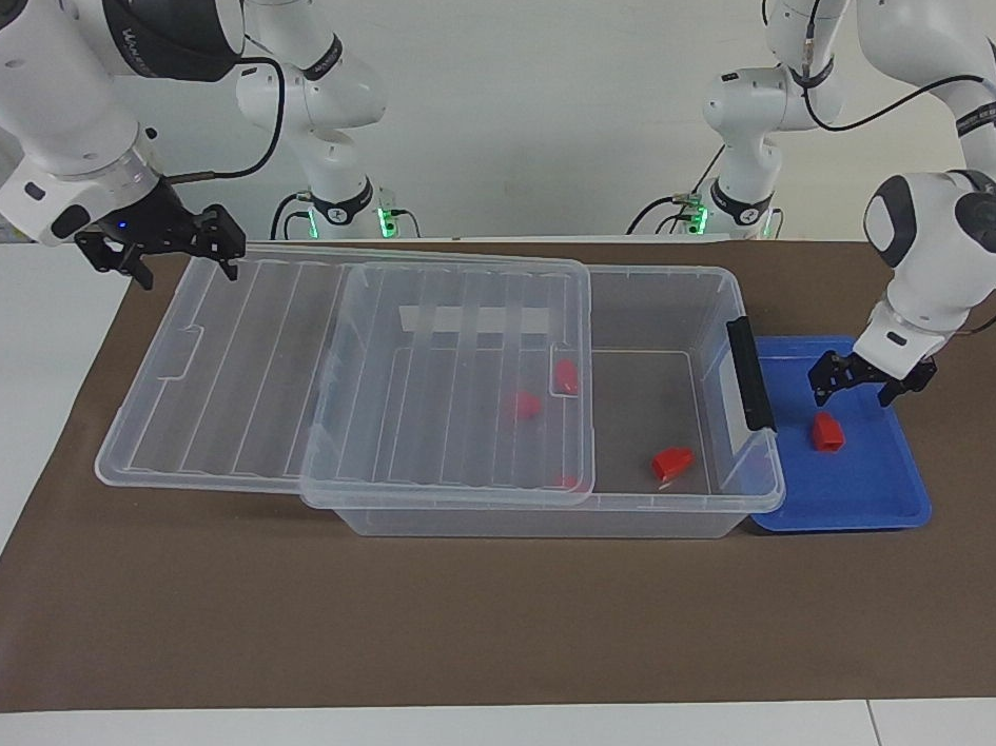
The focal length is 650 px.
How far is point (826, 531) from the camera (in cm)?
90.7
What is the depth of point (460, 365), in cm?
86.2
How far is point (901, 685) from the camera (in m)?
0.802
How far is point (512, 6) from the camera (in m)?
1.496
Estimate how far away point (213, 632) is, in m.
0.825
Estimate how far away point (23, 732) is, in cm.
75.6
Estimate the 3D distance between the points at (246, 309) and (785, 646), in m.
0.848
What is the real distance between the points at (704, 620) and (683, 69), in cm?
134.3
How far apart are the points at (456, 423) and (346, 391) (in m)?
0.156
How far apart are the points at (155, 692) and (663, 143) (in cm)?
166.6
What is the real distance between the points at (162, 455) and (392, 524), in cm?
30.2
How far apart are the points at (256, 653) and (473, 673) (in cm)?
27.4
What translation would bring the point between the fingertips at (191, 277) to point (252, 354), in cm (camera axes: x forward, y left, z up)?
11.3, -1.9, -8.6
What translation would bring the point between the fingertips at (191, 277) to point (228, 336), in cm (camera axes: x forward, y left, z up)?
13.7, 2.5, -6.1
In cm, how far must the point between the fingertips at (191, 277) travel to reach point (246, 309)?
16.2
